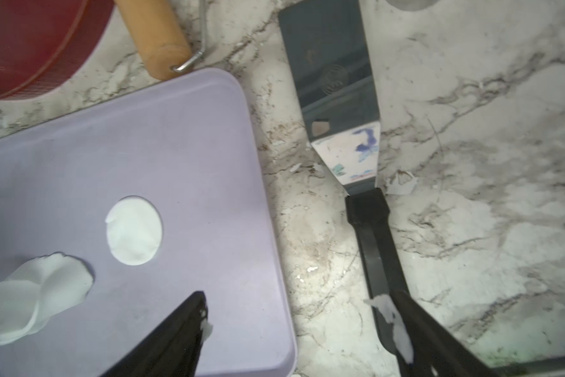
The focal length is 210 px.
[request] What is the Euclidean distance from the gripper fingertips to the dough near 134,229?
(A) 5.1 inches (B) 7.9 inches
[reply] B
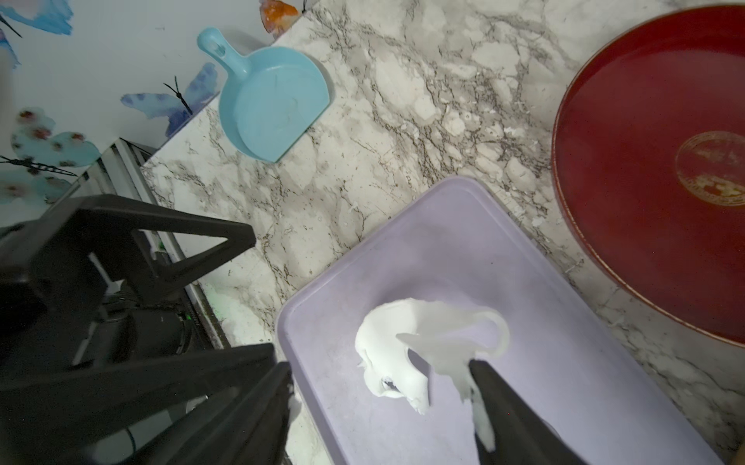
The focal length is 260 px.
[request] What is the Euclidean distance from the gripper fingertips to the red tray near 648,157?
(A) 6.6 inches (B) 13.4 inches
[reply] B
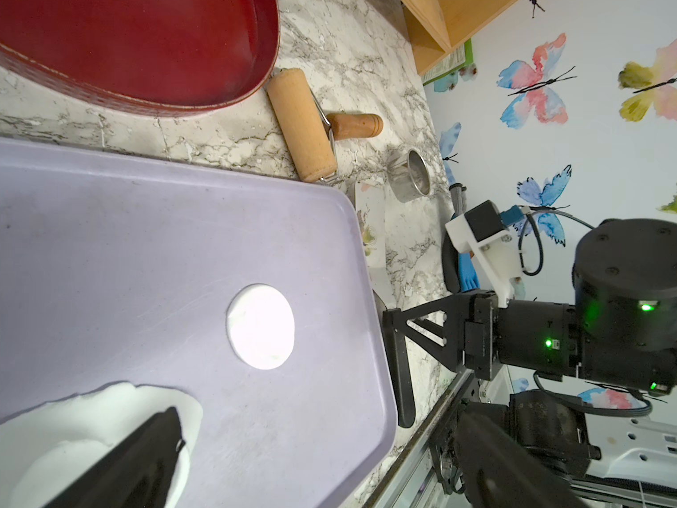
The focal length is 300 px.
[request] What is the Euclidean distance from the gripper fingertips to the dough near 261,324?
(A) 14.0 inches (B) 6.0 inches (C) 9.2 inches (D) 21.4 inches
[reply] B
